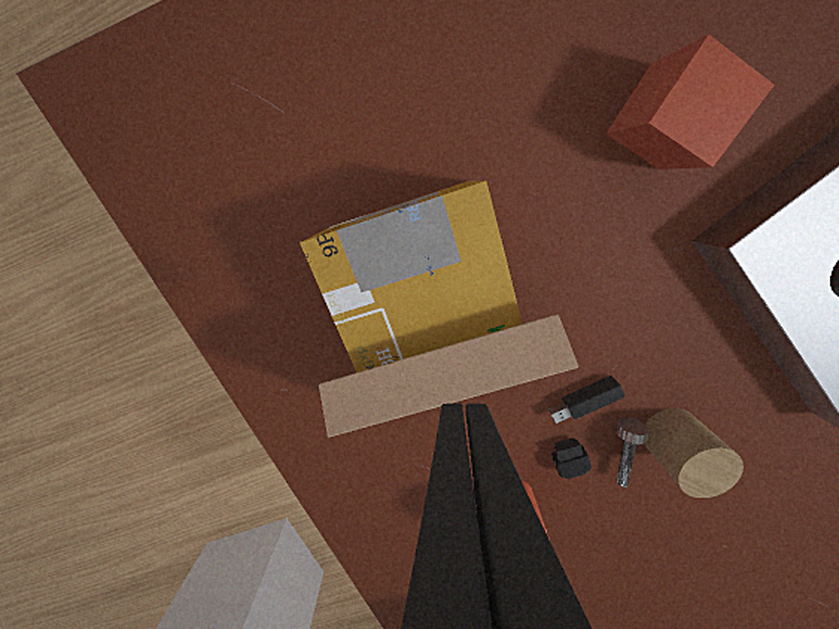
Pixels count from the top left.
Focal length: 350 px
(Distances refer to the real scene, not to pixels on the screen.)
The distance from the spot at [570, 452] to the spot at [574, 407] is 0.04 m.
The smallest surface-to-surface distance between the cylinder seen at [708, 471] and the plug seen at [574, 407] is 0.04 m.
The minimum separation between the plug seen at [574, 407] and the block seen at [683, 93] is 0.13 m.
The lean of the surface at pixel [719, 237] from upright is 0 deg.
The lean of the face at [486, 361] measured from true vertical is 56 deg.
